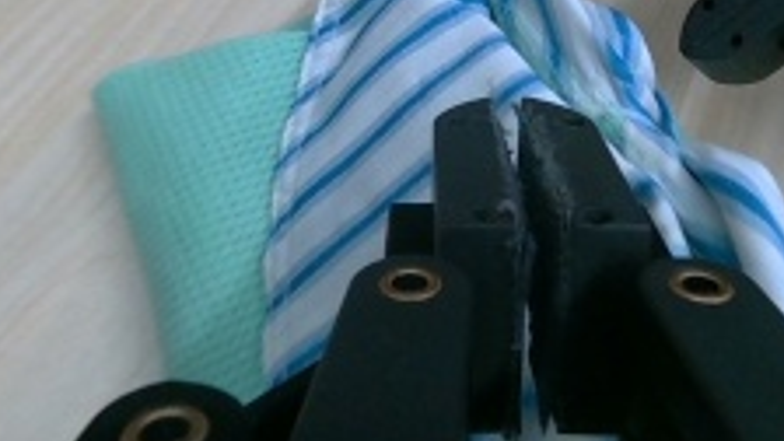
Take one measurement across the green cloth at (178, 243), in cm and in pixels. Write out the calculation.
Real size ≈ 7.4 cm
Endpoints: (166, 357), (200, 51)
Size in the image = √((200 − 166)² + (357 − 51)²) = 308 px
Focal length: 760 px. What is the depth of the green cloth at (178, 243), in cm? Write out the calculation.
Distance from the camera = focal length × real size ÷ size in the image = 760 × 7.4 ÷ 308 = 18.3 cm
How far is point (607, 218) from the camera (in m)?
0.07
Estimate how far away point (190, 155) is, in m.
0.18
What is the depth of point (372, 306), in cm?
6.5
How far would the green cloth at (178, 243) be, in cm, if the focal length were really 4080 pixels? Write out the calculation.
Distance from the camera = focal length × real size ÷ size in the image = 4080 × 7.4 ÷ 308 = 98.0 cm
